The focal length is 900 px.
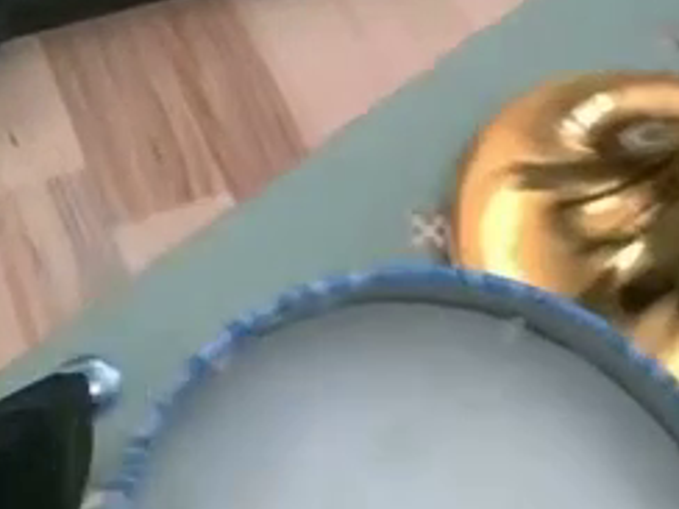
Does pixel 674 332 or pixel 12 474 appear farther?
pixel 674 332

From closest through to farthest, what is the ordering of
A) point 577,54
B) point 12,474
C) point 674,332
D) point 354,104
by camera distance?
point 12,474 < point 674,332 < point 577,54 < point 354,104

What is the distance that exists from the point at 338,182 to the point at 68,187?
0.695ft

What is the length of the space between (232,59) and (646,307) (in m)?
0.275

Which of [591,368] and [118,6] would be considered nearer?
[591,368]

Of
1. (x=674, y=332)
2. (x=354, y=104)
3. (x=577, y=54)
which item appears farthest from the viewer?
(x=354, y=104)

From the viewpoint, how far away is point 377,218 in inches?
5.43

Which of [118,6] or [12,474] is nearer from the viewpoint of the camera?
[12,474]

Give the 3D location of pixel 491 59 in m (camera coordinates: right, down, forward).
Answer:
(0.026, -0.034, 0.157)

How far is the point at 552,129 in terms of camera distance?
138 millimetres

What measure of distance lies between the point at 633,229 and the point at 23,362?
85 mm

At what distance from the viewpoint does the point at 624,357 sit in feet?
0.315

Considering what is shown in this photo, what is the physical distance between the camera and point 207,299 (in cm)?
12.8

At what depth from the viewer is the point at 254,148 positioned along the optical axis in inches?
13.53

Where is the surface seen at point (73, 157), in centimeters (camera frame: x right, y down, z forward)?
(-9.9, -3.6, 33.6)

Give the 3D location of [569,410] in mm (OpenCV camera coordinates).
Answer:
(25, 17, 97)

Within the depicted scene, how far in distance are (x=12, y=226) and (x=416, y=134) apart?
0.213 meters

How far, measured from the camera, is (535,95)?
0.145m

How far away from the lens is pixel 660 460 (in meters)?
0.094

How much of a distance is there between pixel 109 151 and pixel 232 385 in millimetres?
261

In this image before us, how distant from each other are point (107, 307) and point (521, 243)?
2.33 inches

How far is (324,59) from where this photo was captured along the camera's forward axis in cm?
37.1

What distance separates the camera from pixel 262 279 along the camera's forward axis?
0.131 metres
